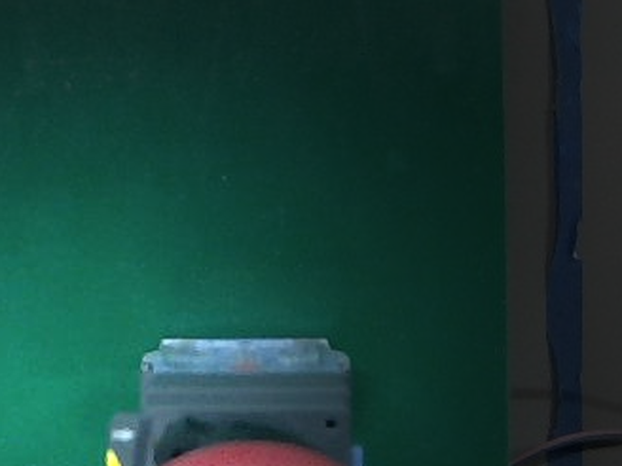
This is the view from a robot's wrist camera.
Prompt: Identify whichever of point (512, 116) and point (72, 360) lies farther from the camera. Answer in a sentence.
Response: Between point (512, 116) and point (72, 360), the more distant from the lens is point (512, 116).

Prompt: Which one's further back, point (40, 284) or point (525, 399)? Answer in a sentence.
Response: Looking at point (40, 284) and point (525, 399), the one further back is point (525, 399).

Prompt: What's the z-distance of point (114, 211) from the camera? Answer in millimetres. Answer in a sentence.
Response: The camera depth at point (114, 211) is 163mm.

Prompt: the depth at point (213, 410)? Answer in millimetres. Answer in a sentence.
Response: Looking through the camera, point (213, 410) is about 157mm away.

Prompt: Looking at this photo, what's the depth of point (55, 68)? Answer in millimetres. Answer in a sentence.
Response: Measured from the camera, point (55, 68) is 158mm away.

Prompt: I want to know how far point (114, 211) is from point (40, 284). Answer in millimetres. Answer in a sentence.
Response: The distance of point (114, 211) from point (40, 284) is about 20mm.

